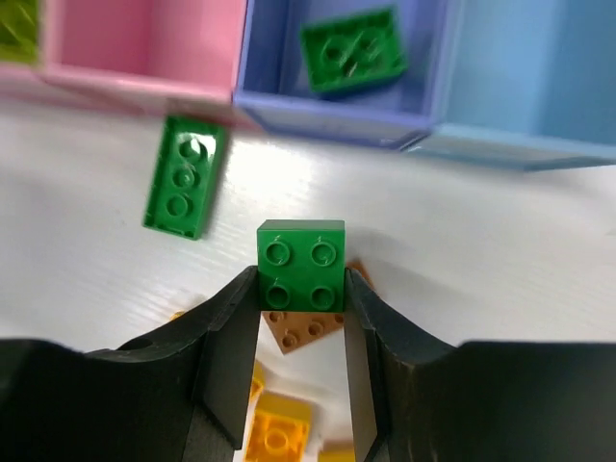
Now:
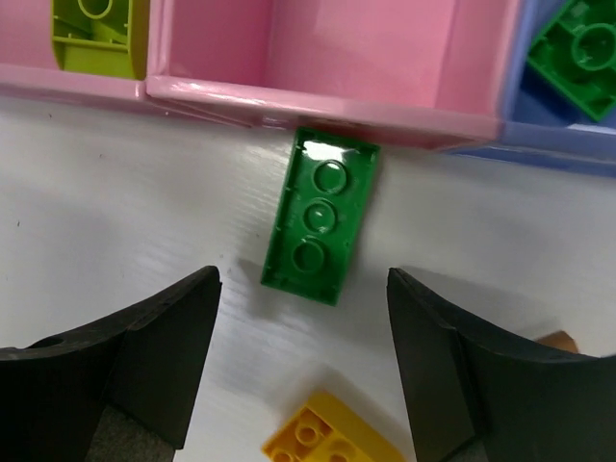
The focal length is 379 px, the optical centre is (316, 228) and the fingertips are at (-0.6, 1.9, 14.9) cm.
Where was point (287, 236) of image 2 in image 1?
[161, 192]
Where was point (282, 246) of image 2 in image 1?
[158, 199]
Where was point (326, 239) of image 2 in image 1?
[189, 193]
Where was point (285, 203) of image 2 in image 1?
[160, 168]
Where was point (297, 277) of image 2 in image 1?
[169, 221]
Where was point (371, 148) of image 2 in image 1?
[216, 131]
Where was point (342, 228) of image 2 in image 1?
[199, 186]
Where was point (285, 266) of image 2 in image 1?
[160, 213]
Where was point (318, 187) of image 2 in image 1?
[182, 157]
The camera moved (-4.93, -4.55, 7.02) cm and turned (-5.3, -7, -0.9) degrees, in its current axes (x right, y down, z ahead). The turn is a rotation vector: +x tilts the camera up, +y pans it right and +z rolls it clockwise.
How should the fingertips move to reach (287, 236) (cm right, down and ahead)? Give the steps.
In image 1: (161, 192)
Lens distortion: small
Without the rotation = (161, 192) rotated by (5.3, 7, 0.9) degrees = (212, 156)
Disparity in y = 156 − 236 = -80 px
Pixels from centre = 156 − 228 = -72 px
Depth = (focal length × move down − pixels from centre × move ahead) ÷ disparity = (379 × (-4.55) − (-72) × 7.02) ÷ (-80) = (-1724.45 − (-505.44)) ÷ (-80) = -1219.01 ÷ (-80) = 15.2 cm
Right of the camera = (x − centre x) × depth ÷ focal length = (287 − 316) × 15.2 ÷ 379 = -1.2 cm
Down from the camera = (y − centre y) × depth ÷ focal length = (236 − 228) × 15.2 ÷ 379 = 0.3 cm
Offset = (right, down, depth) − fingertips = (-1.2, 0.3, 15.2) − (-0.6, 1.9, 14.9) = (-0.6, -1.6, 0.3) cm
If I closed now, would that point be between the fingertips? maybe
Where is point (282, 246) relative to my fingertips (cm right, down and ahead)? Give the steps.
In image 1: (158, 199)
Lens distortion: small
Without the rotation = (158, 199) rotated by (5.3, 7, 0.9) degrees = (209, 163)
Disparity in y = 163 − 246 = -83 px
Pixels from centre = 163 − 228 = -65 px
Depth = (focal length × move down − pixels from centre × move ahead) ÷ disparity = (379 × (-4.55) − (-65) × 7.02) ÷ (-83) = (-1724.45 − (-456.3)) ÷ (-83) = -1268.15 ÷ (-83) = 15.3 cm
Right of the camera = (x − centre x) × depth ÷ focal length = (282 − 316) × 15.3 ÷ 379 = -1.4 cm
Down from the camera = (y − centre y) × depth ÷ focal length = (246 − 228) × 15.3 ÷ 379 = 0.7 cm
Offset = (right, down, depth) − fingertips = (-1.4, 0.7, 15.3) − (-0.6, 1.9, 14.9) = (-0.8, -1.2, 0.4) cm
If I closed now, would that point be between the fingertips? maybe
